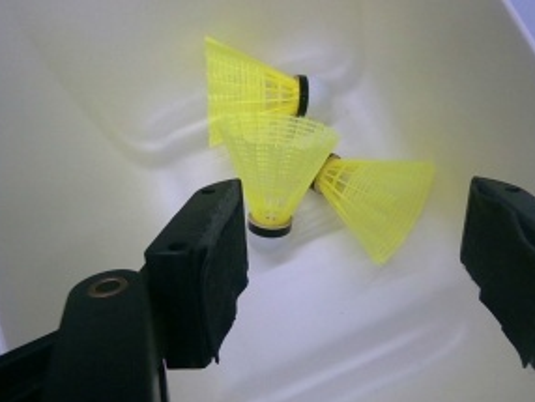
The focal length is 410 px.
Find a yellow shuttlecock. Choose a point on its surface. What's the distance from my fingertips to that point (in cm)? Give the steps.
Where the fingertips would meet: at (345, 207), depth ≈ 10.8 cm
Yellow shuttlecock: at (375, 191), depth ≈ 22.6 cm
Ahead = object depth - fingertip depth = 22.6 - 10.8 = 11.8 cm
Right of the fingertips ≈ 2.2 cm
Down from the fingertips ≈ -1.4 cm
Total distance = √(ahead² + right² + down²) = √(11.8² + 2.2² + (-1.4)²) = 12.1 cm
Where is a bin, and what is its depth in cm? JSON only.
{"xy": [369, 361], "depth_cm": 24.5}
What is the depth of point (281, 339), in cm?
24.8
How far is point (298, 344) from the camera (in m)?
0.247
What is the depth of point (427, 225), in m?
0.260
